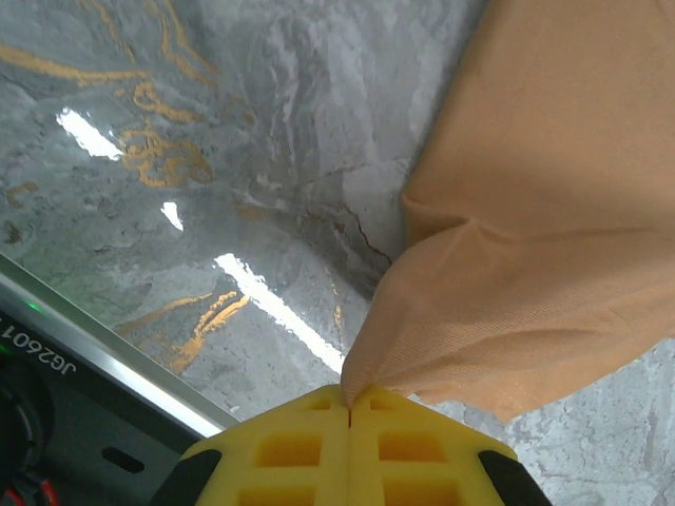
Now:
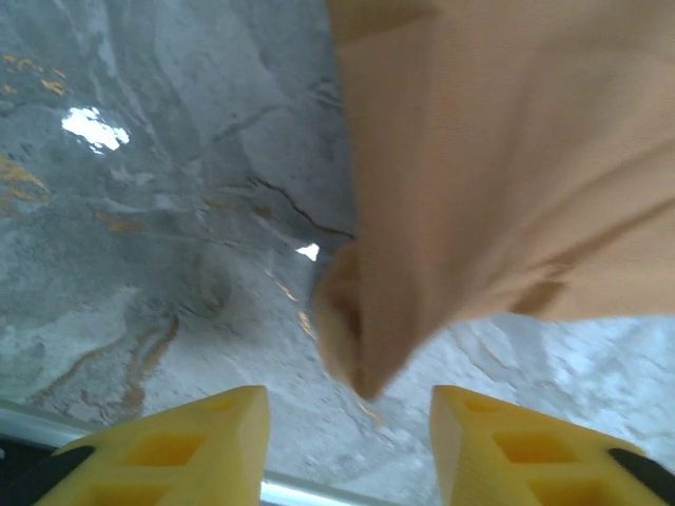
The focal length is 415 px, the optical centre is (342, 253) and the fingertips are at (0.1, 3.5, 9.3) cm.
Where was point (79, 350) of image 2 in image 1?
[174, 296]
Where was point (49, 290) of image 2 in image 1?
[177, 245]
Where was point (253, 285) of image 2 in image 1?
[314, 276]
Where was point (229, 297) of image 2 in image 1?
[294, 282]
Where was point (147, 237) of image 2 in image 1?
[259, 225]
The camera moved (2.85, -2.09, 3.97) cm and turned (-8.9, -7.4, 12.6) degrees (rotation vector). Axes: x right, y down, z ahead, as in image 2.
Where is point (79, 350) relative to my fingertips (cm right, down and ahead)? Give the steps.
Same point in image 1: (174, 296)
Lens distortion: small
With the camera's turn undone = (174, 296) rotated by (8.9, 7.4, -12.6) degrees = (240, 259)
Parallax in x = 240 - 79 = 161 px
Pixels from centre = 240 - 342 = -102 px
Depth = (focal length * move right - pixels from centre * move ahead) / parallax = (415 * 2.85 - (-102) * 3.97) / 161 = (1182.75 - (-404.94)) / 161 = 1587.69 / 161 = 9.9 cm
Right of the camera = (x - centre x) * depth / focal length = (79 - 342) * 9.9 / 415 = -6.3 cm
Down from the camera = (y - centre y) * depth / focal length = (350 - 253) * 9.9 / 415 = 2.3 cm
Offset = (right, down, depth) - fingertips = (-6.3, 2.3, 9.9) - (0.1, 3.5, 9.3) = (-6.4, -1.2, 0.6) cm
If I closed now, would that point be between the fingertips? no
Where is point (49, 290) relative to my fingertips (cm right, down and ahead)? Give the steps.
Same point in image 1: (177, 245)
Lens distortion: small
With the camera's turn undone = (177, 245) rotated by (8.9, 7.4, -12.6) degrees = (230, 211)
Parallax in x = 230 - 49 = 181 px
Pixels from centre = 230 - 342 = -112 px
Depth = (focal length * move right - pixels from centre * move ahead) / parallax = (415 * 2.85 - (-112) * 3.97) / 181 = (1182.75 - (-444.64)) / 181 = 1627.39 / 181 = 9.0 cm
Right of the camera = (x - centre x) * depth / focal length = (49 - 342) * 9.0 / 415 = -6.4 cm
Down from the camera = (y - centre y) * depth / focal length = (290 - 253) * 9.0 / 415 = 0.8 cm
Offset = (right, down, depth) - fingertips = (-6.4, 0.8, 9.0) - (0.1, 3.5, 9.3) = (-6.5, -2.7, -0.3) cm
If I closed now, would that point be between the fingertips? no
